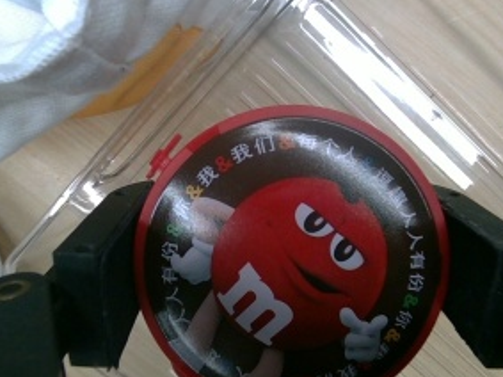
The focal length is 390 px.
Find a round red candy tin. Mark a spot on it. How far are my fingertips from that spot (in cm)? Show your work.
Where the fingertips would meet: at (278, 210), depth ≈ 11.2 cm
Round red candy tin: at (290, 253), depth ≈ 6.8 cm
Ahead = object depth - fingertip depth = 6.8 - 11.2 = -4.4 cm
Right of the fingertips ≈ -0.1 cm
Down from the fingertips ≈ 0.4 cm
Straight-line distance = √(ahead² + right² + down²) = √((-4.4)² + (-0.1)² + 0.4²) = 4.4 cm
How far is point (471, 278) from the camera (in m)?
0.07
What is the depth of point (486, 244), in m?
0.07
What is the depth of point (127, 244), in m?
0.07
